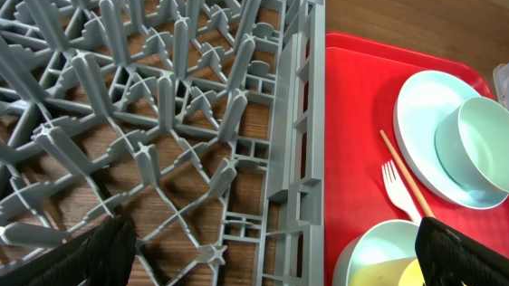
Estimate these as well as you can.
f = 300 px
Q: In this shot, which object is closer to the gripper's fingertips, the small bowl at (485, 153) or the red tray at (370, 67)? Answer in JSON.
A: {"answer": "red tray"}
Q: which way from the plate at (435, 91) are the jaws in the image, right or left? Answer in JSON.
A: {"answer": "left"}
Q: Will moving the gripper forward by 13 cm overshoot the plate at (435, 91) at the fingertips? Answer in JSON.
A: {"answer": false}
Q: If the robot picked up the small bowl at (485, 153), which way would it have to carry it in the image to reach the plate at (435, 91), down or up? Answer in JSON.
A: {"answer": "up"}
